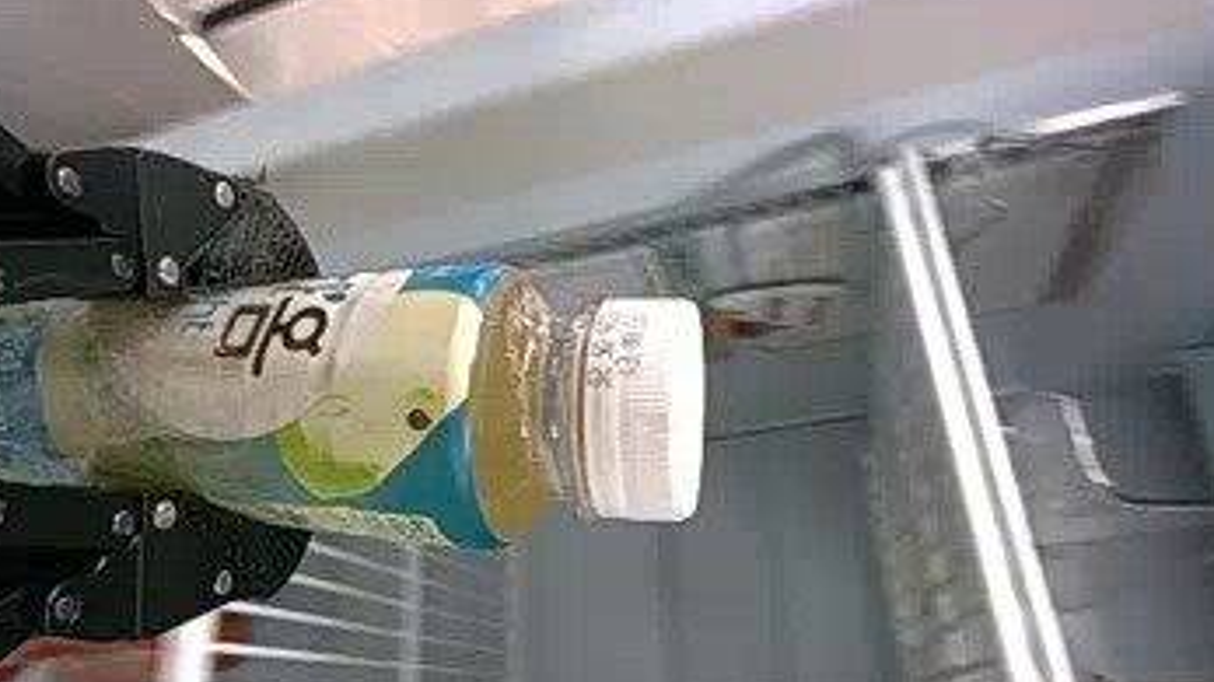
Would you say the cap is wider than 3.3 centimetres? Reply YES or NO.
NO.
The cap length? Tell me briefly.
The object referred to as the cap is roughly 3.9 centimetres long.
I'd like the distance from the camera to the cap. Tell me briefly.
The camera is separated from the cap by 12.7 centimetres.
